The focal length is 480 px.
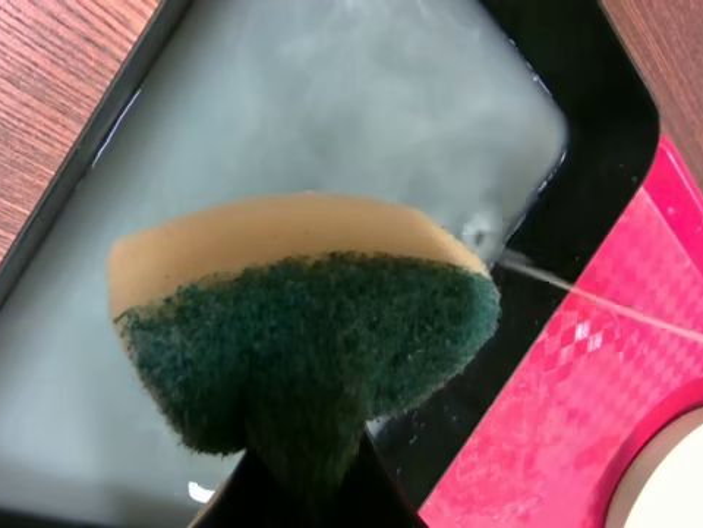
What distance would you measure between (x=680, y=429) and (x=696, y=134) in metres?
0.225

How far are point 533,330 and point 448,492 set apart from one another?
0.131 metres

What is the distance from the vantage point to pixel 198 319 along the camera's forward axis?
0.212 ft

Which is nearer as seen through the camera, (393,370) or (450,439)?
(393,370)

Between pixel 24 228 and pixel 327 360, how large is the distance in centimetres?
10.8

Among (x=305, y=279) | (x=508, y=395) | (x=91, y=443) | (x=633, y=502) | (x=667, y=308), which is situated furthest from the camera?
(x=633, y=502)

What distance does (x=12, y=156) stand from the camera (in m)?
0.133

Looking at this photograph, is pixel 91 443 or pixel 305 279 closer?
pixel 305 279

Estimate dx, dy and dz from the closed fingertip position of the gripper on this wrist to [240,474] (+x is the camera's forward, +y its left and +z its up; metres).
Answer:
(-0.028, 0.008, 0.004)

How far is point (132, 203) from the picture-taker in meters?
0.151

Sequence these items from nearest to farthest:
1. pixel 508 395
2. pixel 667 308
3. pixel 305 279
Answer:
pixel 305 279 < pixel 508 395 < pixel 667 308

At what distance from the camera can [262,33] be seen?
0.155 metres

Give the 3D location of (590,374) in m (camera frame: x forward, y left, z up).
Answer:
(0.315, -0.153, -0.071)

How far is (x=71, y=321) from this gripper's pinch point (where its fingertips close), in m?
0.104

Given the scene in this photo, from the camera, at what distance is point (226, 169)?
163 millimetres

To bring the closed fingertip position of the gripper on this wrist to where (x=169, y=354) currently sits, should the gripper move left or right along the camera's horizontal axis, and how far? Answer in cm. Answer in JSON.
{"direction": "left", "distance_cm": 1.8}

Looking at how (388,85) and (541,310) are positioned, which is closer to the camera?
(388,85)

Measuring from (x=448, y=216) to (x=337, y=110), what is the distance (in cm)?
7.2

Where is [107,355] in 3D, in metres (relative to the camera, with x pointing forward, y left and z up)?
(0.162, 0.086, -0.032)

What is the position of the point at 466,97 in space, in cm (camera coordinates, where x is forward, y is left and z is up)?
(20.1, -4.7, 6.9)

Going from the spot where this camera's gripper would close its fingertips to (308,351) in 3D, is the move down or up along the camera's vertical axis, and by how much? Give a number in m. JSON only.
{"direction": "up", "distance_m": 0.021}

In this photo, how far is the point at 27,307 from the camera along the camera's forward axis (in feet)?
0.473

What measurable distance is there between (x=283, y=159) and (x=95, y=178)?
0.207 ft

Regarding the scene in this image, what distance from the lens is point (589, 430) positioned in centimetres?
33.7

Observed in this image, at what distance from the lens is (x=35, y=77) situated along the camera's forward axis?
0.130 metres

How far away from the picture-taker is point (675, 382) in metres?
0.373

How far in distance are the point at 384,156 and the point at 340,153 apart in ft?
0.065
